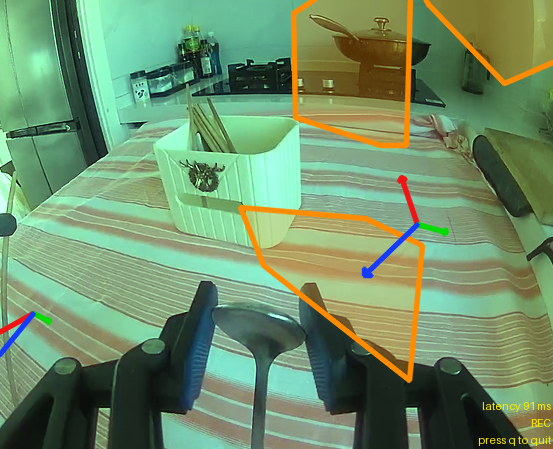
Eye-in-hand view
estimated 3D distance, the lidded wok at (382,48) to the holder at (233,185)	682 mm
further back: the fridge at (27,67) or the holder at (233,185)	the fridge
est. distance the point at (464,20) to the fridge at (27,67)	1777 mm
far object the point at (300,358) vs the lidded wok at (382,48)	the lidded wok at (382,48)
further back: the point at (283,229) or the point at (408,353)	the point at (283,229)
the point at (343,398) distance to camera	67 mm
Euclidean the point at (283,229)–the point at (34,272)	370 mm
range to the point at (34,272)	333 mm
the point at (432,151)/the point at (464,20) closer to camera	the point at (432,151)
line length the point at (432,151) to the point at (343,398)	615 mm
